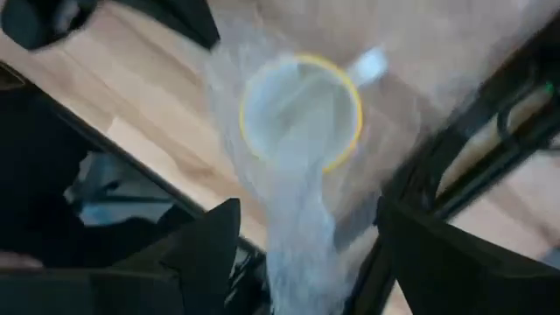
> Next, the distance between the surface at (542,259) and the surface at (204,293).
364 mm
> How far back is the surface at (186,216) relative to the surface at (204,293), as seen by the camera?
295 mm
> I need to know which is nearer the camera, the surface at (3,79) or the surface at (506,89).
the surface at (506,89)
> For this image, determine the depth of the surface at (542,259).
286 mm
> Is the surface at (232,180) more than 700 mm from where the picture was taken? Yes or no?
no
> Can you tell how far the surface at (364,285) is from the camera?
316 mm
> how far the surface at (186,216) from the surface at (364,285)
231 mm
